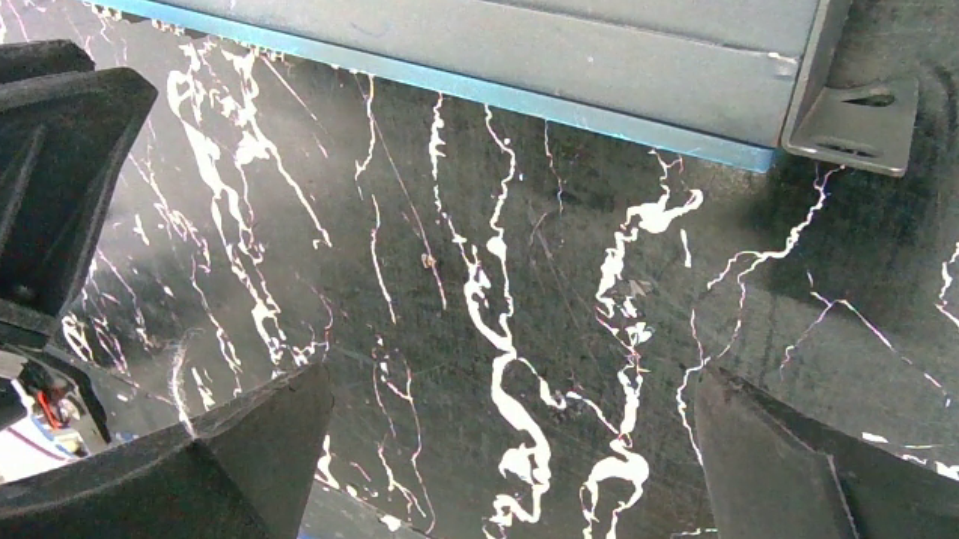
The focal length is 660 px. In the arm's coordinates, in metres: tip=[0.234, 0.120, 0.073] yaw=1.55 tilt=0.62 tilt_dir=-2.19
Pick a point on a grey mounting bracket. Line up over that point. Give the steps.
Grey mounting bracket: pixel (848, 125)
Spot straight below the gripper: (617, 269)
Offset right in the picture: about 0.056 m
Offset up in the picture: about 0.057 m
Picture right, in the arm's axes = (cos(yaw), sin(yaw)) = (cos(1.55), sin(1.55)) = (0.021, 1.000)
Picture up, in the arm's axes = (-sin(yaw), cos(yaw)) = (-1.000, 0.021)
Move = offset right * picture right + offset up * picture up = 0.056 * (0.021, 1.000) + 0.057 * (-1.000, 0.021) = (-0.056, 0.057) m
Target = tip + move = (0.234, 0.120) + (-0.056, 0.057) = (0.178, 0.177) m
Distance to move = sqrt((-0.056)^2 + 0.057^2) = 0.080 m
Already lined up (within 0.02 m)? 0.080 >= 0.02, so no
